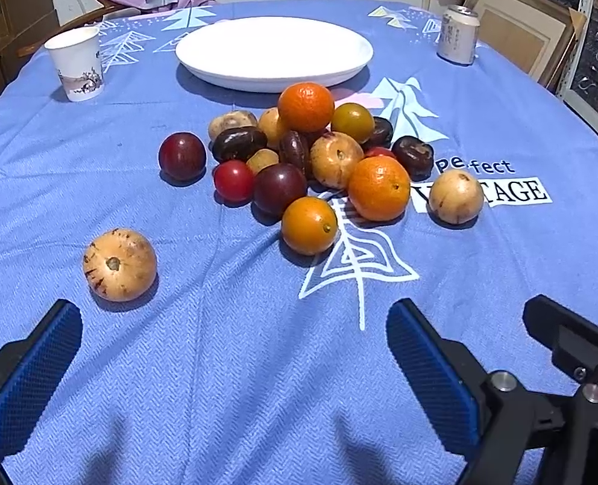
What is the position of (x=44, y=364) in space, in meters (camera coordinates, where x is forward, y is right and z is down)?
(0.076, -0.063, 0.034)

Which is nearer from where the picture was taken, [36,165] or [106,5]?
[36,165]

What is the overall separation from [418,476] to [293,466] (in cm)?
6.5

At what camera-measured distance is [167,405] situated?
175mm

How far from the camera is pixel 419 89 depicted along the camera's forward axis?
42.0 centimetres

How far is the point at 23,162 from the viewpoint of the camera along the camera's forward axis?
0.291 m

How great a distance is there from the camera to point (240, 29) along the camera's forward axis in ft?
1.642

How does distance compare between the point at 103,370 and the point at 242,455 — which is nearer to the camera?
the point at 242,455

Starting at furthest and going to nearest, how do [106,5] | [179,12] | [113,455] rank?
[106,5] > [179,12] > [113,455]

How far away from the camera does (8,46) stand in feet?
2.541

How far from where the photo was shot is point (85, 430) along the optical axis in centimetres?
15.8

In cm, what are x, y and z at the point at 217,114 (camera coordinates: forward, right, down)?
(36.6, -8.4, -13.5)

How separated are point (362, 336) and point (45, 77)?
0.564 m

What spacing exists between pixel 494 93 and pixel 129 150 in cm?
49.4

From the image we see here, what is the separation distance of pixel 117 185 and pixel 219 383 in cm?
19.4

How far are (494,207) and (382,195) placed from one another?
12.5 cm

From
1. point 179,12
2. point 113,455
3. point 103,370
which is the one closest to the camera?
point 113,455

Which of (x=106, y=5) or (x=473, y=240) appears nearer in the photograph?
(x=473, y=240)

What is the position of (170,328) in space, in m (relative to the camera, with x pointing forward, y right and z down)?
(0.204, -0.074, 0.052)

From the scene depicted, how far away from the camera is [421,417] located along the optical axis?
0.180 metres

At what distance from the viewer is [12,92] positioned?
1.286 ft

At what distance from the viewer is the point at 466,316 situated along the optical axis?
226 mm

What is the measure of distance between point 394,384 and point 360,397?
21 millimetres
